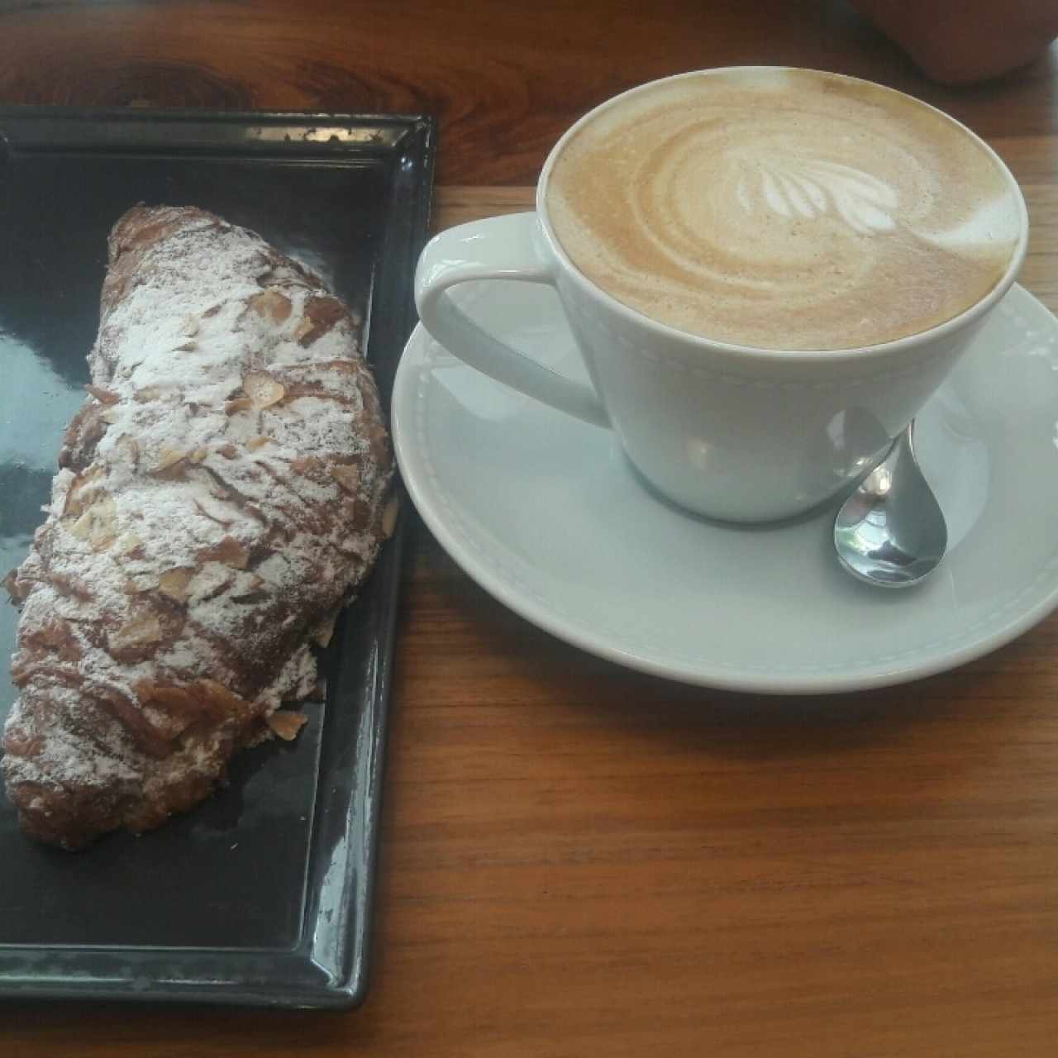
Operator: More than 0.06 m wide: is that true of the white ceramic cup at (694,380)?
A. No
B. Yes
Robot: B
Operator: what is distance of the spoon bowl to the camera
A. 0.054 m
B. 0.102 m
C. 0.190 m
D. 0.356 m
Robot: D
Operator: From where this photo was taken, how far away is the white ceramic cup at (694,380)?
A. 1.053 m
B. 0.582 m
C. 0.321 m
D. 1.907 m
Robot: C
